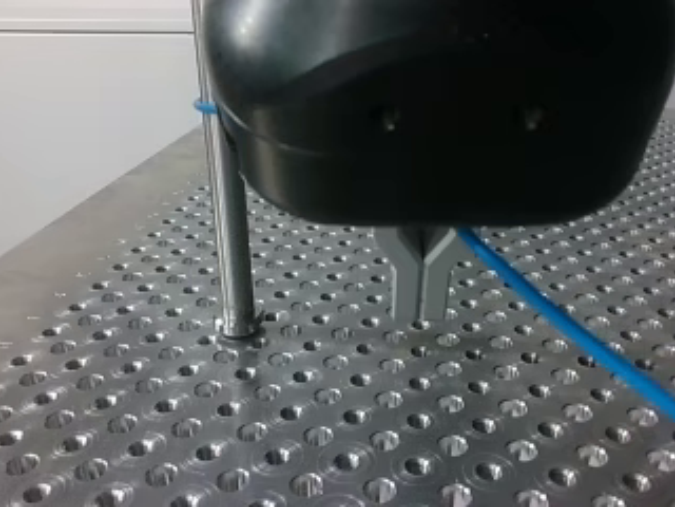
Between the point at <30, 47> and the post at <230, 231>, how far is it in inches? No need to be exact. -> About 44 inches.
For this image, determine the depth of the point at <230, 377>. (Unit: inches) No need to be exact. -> 9 inches, roughly.
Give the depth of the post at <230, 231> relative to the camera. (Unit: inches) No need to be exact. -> It's roughly 9 inches from the lens.
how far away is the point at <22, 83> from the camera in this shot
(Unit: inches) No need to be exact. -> I'd estimate 47 inches.
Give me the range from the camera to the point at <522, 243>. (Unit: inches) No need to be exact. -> The depth is 13 inches.
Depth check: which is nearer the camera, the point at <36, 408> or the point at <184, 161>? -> The point at <36, 408> is the nearer one.
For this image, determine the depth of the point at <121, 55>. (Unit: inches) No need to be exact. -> The depth is 45 inches.
